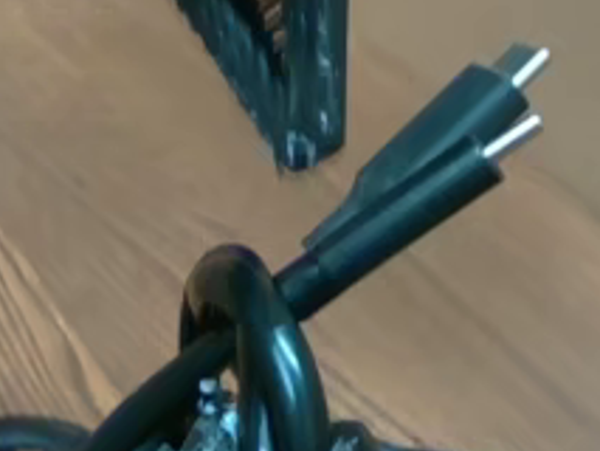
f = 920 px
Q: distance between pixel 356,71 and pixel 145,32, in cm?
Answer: roughly 17.3 centimeters
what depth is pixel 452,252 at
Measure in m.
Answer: 0.586 meters, roughly.
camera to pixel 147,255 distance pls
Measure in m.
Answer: Approximately 0.523 meters.
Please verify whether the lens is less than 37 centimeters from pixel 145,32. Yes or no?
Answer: no
